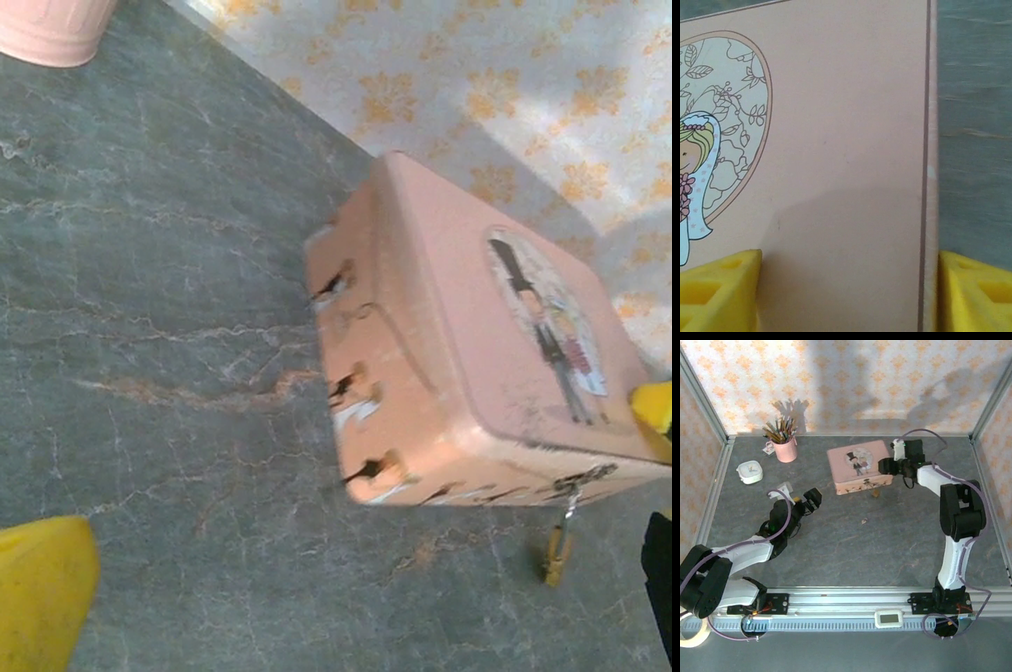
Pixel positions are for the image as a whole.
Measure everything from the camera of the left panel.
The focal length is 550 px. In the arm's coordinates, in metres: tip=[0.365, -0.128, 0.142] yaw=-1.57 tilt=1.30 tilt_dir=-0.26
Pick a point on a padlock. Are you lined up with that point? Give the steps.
Padlock: pixel (559, 540)
Where the gripper would land if it went straight down: (83, 667)
Gap right in the picture ~ 0.269 m
Gap up in the picture ~ 0.108 m
Picture right, in the arm's axes = (cos(yaw), sin(yaw)) = (cos(-1.57), sin(-1.57)) = (0.001, -1.000)
Picture up, in the arm's axes = (-sin(yaw), cos(yaw)) = (1.000, 0.001)
Move = gap right * picture right + gap up * picture up = 0.269 * (0.001, -1.000) + 0.108 * (1.000, 0.001) = (0.108, -0.269) m
Target = tip + move = (0.365, -0.128) + (0.108, -0.269) = (0.473, -0.397) m
Distance to move = sqrt(0.108**2 + (-0.269)**2) = 0.290 m
Lined up (within 0.02 m)? 0.290 >= 0.02, so no
